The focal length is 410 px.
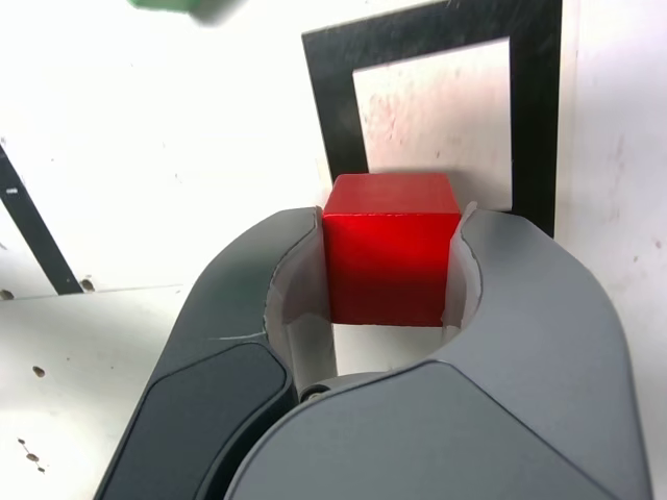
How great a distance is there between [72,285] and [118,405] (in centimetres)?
10.5

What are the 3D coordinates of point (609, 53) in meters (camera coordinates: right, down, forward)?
(0.105, -0.074, 0.151)

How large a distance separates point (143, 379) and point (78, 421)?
0.290 ft

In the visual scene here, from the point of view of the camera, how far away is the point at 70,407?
310 mm

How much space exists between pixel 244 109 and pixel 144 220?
86 millimetres

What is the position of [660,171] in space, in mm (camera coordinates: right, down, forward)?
(137, -33, 167)

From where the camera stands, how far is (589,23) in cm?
14.8

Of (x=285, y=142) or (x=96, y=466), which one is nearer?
(x=285, y=142)

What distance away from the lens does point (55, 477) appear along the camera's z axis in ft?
1.188

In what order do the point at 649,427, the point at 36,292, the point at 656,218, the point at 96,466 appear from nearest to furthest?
the point at 656,218 < the point at 649,427 < the point at 36,292 < the point at 96,466

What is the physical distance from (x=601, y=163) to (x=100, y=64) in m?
0.225

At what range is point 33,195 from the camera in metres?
0.223

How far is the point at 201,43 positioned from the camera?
0.173 m

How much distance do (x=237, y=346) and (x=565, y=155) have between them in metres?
0.161

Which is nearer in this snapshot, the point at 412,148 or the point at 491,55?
the point at 491,55

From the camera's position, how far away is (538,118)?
0.543 ft

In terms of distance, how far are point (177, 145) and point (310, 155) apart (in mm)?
65

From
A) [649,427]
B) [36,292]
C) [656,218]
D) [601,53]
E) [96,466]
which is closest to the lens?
[601,53]

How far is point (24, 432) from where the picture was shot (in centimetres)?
33.6

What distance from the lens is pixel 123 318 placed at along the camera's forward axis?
25.6 cm

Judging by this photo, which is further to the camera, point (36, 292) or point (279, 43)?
point (36, 292)

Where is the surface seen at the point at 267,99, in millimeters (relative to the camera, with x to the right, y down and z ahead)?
(-28, -67, 180)

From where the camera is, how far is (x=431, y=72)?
0.164 metres
